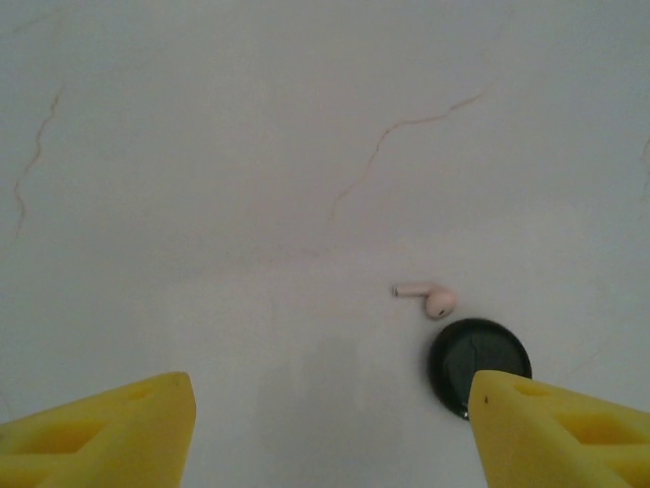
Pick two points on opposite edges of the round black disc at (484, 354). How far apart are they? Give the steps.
True size ≈ 4.7 cm
Edge pixels: (433, 388), (513, 335)
Size in pixels = √((513 − 433)² + (388 − 335)²) = 96 px
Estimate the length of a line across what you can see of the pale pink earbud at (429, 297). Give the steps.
True size ≈ 2.7 cm
Edge pixels: (407, 283), (452, 311)
Size in pixels = √((452 − 407)² + (311 − 283)²) = 53 px
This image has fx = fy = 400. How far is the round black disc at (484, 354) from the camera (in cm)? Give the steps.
Distance = focal length × true size ÷ size in pixels = 400 × 4.7 ÷ 96 = 19.6 cm
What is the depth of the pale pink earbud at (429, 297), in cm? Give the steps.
Distance = focal length × true size ÷ size in pixels = 400 × 2.7 ÷ 53 = 20.4 cm
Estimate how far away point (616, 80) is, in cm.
25.3
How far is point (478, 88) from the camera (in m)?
0.25
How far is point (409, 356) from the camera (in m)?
0.21
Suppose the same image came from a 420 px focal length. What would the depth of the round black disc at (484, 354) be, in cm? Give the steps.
Distance = focal length × true size ÷ size in pixels = 420 × 4.7 ÷ 96 = 20.6 cm
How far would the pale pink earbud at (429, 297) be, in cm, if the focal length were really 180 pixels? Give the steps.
Distance = focal length × true size ÷ size in pixels = 180 × 2.7 ÷ 53 = 9.2 cm
